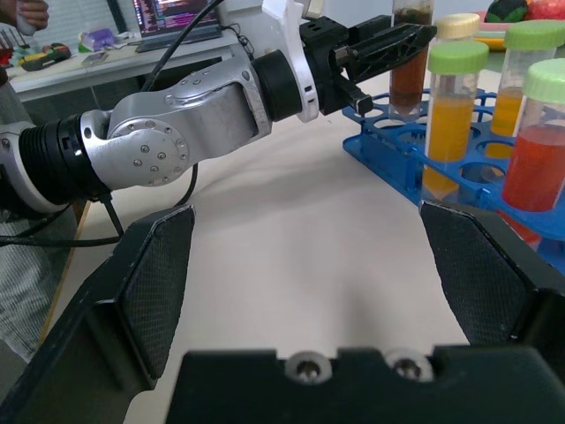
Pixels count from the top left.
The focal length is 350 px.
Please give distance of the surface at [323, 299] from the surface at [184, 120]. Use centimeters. 14.3 centimeters
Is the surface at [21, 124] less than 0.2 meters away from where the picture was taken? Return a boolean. False
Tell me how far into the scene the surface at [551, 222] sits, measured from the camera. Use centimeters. 18.3 centimeters
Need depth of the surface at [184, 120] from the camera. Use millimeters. 223 millimeters
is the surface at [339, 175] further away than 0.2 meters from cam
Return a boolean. True
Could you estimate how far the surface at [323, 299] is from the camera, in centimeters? 21.2 centimeters
